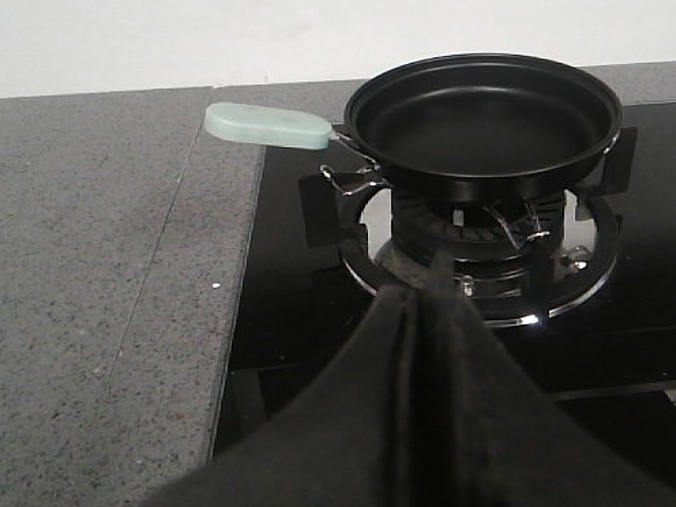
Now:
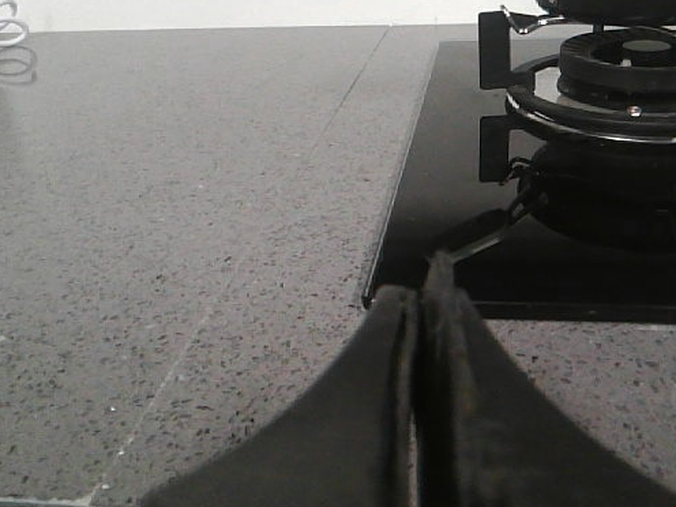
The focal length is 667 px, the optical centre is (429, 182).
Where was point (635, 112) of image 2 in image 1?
[468, 283]
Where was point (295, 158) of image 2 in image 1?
[96, 377]
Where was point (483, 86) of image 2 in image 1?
[310, 245]
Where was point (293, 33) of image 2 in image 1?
[99, 105]
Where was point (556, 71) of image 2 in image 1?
[391, 196]
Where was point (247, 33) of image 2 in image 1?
[42, 107]
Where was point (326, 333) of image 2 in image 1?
out of view
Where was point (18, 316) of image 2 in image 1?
out of view
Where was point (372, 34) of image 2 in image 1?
[194, 106]
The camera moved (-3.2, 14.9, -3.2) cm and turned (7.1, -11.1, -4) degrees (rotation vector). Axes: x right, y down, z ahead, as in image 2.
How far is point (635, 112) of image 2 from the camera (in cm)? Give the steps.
Match in image 1: (468, 283)
Lens distortion: small
Without the rotation = (468, 283) rotated by (-7.1, 11.1, 4) degrees = (593, 382)
Shift in y = 382 - 112 = 270 px
Pixels from centre = 382 - 182 = 200 px
Depth = (focal length × move down - pixels from centre × move ahead) / shift = (667 × 14.9 - 200 × (-3.2)) / 270 = (9938.3 - (-640)) / 270 = 10578.3 / 270 = 39.2 cm
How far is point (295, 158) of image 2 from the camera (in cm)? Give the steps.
Match in image 1: (96, 377)
Lens distortion: small
Without the rotation = (96, 377) rotated by (-7.1, 11.1, 4) degrees = (220, 433)
Shift in y = 433 - 158 = 275 px
Pixels from centre = 433 - 182 = 251 px
Depth = (focal length × move down - pixels from centre × move ahead) / shift = (667 × 14.9 - 251 × (-3.2)) / 275 = (9938.3 - (-803.2)) / 275 = 10741.5 / 275 = 39.1 cm
